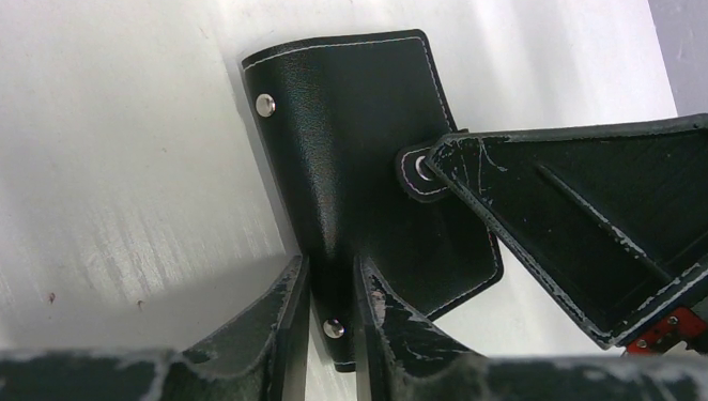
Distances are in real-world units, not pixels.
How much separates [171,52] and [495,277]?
0.478ft

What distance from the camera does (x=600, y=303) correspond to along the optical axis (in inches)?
5.12

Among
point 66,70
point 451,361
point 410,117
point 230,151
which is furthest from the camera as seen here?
point 410,117

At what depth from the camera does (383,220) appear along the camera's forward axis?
16.0 centimetres

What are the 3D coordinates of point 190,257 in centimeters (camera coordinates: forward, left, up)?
(13.0, 4.7, -1.6)

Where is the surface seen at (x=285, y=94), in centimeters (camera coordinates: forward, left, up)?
(14.2, 2.1, 3.3)

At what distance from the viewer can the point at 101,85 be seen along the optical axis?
0.120 metres

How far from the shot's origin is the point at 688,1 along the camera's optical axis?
43.4cm

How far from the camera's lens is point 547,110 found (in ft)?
0.878

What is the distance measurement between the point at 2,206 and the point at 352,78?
10.6 cm

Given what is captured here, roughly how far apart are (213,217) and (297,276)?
3.5cm

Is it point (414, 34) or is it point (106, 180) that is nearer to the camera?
point (106, 180)

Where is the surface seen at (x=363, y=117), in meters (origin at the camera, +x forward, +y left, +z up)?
(0.158, -0.003, 0.028)

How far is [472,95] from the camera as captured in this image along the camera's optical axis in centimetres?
22.4

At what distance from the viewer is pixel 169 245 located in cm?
12.6

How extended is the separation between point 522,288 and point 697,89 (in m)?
0.362

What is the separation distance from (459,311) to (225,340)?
14.2 cm

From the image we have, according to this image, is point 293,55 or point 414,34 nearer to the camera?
point 293,55

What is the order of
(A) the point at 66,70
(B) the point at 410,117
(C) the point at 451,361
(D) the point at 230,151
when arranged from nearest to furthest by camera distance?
(C) the point at 451,361
(A) the point at 66,70
(D) the point at 230,151
(B) the point at 410,117

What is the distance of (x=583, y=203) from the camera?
0.136 m

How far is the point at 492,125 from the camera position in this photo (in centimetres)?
23.2

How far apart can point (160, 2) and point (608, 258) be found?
5.83 inches

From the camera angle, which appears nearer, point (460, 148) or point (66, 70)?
point (66, 70)
